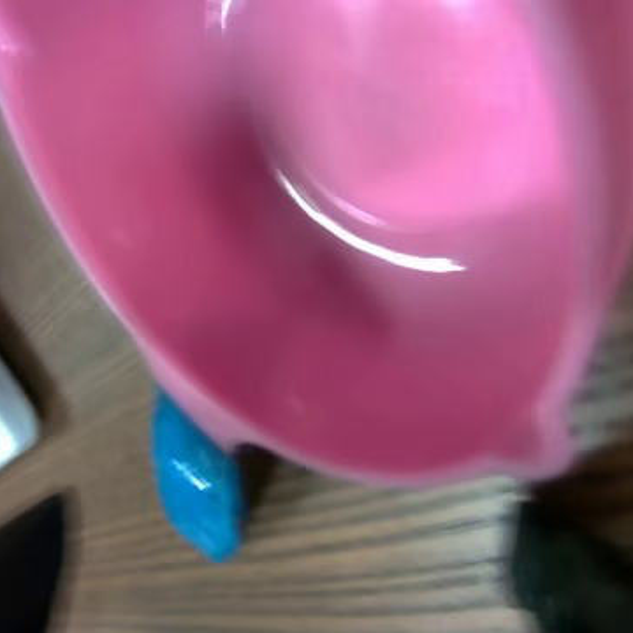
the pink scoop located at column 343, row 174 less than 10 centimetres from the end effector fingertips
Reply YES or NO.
YES

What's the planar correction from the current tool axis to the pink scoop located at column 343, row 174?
right 0.7 centimetres; up 5.4 centimetres

